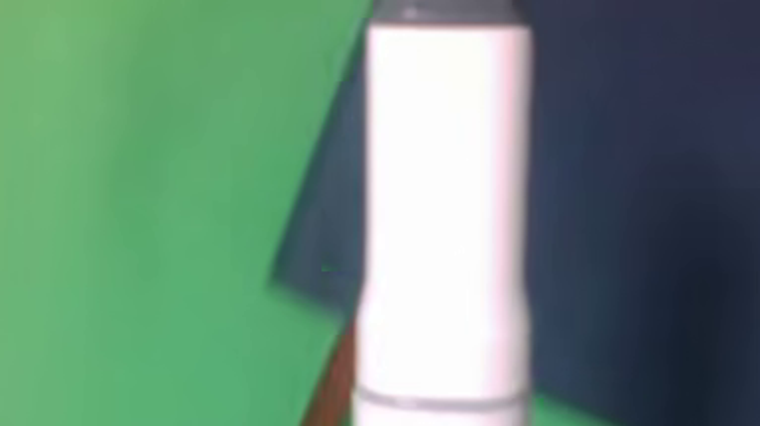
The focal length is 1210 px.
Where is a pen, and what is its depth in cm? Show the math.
Position in the image: (443, 347)
Edges: (354, 400), (526, 404)
Span in the image = sqrt((526 - 354)**2 + (404 - 400)**2) = 172 px
Actual span ~ 1.6 cm
Depth = focal length * actual span / span in the image = 1210 * 1.6 / 172 = 11.3 cm
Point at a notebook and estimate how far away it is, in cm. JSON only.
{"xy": [743, 129], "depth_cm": 20.8}
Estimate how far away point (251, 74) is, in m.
0.220
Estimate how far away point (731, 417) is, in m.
0.217
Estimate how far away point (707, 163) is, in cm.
20.9
